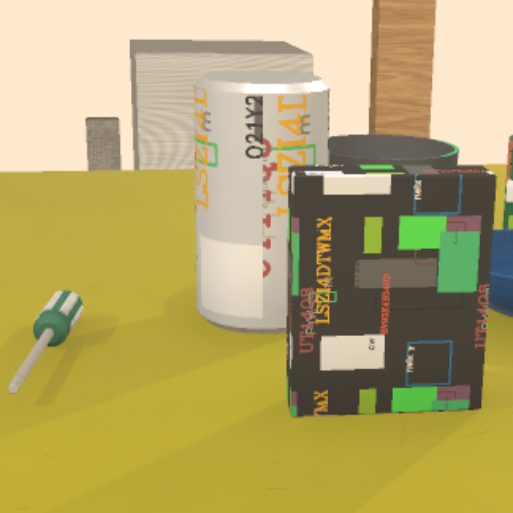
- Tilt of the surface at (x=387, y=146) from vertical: 4°
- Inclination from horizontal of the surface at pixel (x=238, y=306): 90°
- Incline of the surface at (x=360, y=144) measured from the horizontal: 86°
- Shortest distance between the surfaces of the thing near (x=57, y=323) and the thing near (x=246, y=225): 56 mm
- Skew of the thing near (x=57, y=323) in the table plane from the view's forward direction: 2°
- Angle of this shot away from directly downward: 75°
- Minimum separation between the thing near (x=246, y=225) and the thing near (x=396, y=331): 78 mm
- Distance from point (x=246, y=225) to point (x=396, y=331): 115 mm
